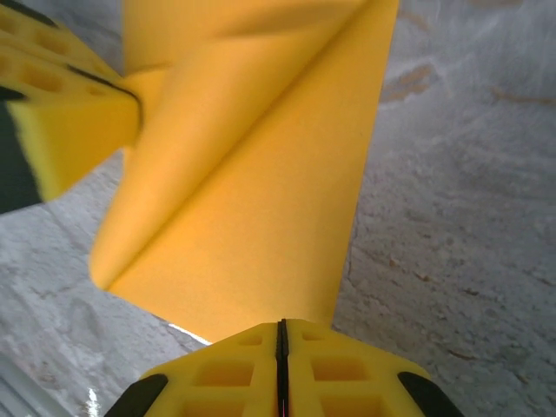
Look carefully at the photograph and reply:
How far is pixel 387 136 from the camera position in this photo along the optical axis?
0.269 ft

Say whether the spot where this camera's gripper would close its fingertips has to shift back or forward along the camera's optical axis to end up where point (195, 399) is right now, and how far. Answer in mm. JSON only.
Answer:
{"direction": "back", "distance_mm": 36}

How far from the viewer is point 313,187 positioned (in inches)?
3.61

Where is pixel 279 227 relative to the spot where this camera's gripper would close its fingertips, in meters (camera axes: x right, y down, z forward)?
(-0.001, -0.030, 0.005)

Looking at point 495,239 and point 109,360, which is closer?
point 495,239

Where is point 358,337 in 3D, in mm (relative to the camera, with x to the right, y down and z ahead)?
(22, 37, 96)

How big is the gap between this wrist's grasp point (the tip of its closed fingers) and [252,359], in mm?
25

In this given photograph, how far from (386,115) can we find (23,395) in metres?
0.309

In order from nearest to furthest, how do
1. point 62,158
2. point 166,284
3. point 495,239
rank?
point 495,239
point 62,158
point 166,284

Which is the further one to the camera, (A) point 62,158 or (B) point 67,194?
(B) point 67,194

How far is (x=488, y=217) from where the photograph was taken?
0.243 feet

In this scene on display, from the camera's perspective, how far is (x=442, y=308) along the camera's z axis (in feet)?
0.271

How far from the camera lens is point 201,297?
0.121 meters

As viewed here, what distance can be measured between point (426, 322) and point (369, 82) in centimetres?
6.1

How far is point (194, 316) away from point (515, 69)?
12.0 centimetres

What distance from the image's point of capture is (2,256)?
0.216 metres

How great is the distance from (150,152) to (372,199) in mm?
65

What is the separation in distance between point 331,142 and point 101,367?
0.171 metres

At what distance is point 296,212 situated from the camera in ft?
0.312

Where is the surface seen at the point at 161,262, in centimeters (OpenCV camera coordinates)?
(-4.4, 2.0, 12.6)

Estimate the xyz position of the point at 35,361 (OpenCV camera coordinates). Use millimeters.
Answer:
(-160, 100, 220)

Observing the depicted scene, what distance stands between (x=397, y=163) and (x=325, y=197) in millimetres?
20

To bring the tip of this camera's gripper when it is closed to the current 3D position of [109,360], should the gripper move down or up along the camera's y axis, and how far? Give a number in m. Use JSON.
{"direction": "down", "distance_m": 0.042}

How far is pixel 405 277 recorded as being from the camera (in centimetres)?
8.6

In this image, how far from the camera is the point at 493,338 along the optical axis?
3.07 inches

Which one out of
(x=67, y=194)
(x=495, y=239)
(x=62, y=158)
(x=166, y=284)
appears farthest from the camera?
(x=67, y=194)

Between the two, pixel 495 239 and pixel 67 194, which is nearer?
pixel 495 239
